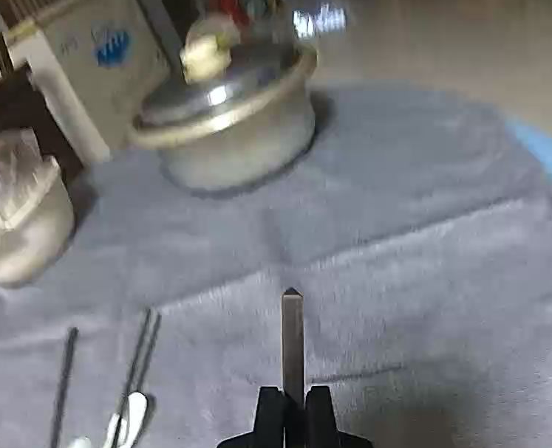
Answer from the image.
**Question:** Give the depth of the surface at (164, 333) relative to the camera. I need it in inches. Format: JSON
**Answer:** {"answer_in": 14}

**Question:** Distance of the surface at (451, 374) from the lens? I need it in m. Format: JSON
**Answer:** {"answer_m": 0.25}

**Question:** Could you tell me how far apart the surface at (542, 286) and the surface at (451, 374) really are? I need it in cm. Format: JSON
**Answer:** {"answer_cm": 9}

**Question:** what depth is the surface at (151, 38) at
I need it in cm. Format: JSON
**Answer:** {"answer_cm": 241}

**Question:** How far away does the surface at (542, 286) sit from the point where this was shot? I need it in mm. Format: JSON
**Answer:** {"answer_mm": 269}

